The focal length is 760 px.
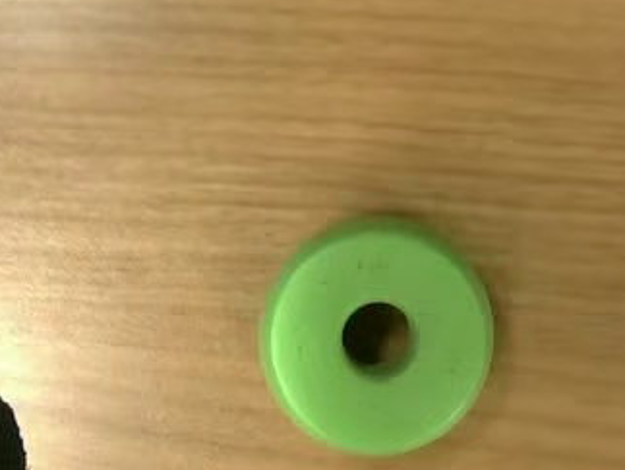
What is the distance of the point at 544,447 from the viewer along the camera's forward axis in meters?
0.184

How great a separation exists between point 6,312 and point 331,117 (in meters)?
0.092

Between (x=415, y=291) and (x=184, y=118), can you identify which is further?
(x=184, y=118)

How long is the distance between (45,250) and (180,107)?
0.048 meters

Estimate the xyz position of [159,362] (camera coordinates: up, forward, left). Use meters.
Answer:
(-0.030, 0.189, 0.036)

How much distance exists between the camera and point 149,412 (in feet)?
0.620

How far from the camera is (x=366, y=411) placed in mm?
166

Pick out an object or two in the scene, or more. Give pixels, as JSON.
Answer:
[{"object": "ring", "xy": [447, 349]}]

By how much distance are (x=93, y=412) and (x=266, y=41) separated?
10.0cm

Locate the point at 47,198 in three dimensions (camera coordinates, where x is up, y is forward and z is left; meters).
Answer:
(0.009, 0.189, 0.064)

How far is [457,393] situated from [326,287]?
0.037 m

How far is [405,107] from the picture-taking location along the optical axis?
7.24 inches

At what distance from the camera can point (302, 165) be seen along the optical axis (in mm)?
186

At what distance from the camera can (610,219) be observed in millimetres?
182

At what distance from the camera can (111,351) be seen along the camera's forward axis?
0.189 meters

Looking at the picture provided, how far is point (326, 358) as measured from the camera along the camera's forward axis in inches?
6.54

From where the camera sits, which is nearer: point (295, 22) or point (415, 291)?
point (415, 291)
